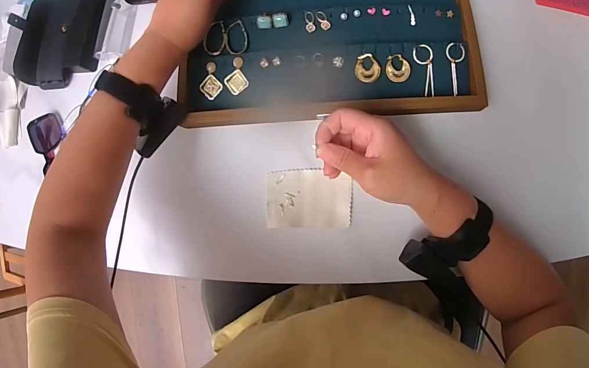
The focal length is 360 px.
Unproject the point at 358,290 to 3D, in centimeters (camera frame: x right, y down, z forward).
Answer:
(8.4, 14.4, 46.1)

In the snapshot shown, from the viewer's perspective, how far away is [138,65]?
307 mm

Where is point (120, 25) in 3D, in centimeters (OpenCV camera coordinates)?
(-25.5, -21.8, 43.0)

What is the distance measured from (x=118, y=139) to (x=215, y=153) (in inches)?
5.48

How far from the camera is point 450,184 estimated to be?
0.312 m

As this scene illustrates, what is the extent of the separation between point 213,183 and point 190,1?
8.22 inches

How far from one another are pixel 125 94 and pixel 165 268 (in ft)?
0.731

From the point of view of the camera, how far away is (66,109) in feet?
1.501

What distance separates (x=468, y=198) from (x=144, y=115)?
32.1 centimetres

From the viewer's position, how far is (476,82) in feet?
1.124

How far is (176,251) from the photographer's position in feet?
1.375

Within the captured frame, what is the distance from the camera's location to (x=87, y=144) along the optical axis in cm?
27.7

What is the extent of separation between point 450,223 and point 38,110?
59.5 cm

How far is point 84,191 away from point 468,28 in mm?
434

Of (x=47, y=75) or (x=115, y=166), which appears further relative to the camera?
(x=47, y=75)

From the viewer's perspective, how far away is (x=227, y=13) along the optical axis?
1.292 feet

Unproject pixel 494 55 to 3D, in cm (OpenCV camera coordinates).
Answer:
(24.7, -15.5, 36.9)

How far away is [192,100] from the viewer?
15.76 inches

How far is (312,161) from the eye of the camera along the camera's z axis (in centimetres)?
39.6

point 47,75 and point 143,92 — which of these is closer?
point 143,92
